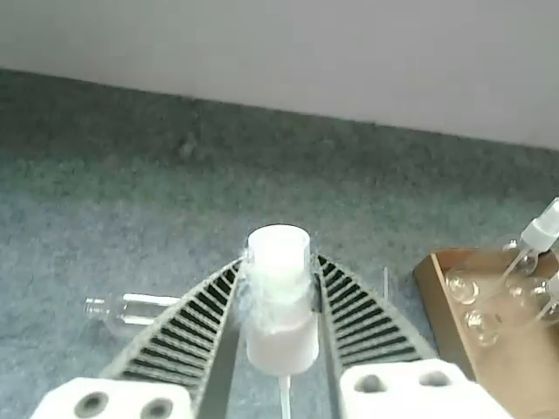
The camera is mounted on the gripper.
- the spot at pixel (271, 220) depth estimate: 0.423 metres.
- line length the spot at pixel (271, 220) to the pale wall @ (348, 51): 0.208 metres.
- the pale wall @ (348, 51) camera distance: 0.442 metres.
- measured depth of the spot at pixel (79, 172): 0.408 metres.
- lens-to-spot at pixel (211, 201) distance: 0.421 metres.
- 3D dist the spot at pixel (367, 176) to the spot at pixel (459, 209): 0.120 metres.
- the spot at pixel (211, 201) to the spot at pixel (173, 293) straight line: 0.107 metres.
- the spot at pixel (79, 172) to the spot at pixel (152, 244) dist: 0.113 metres.
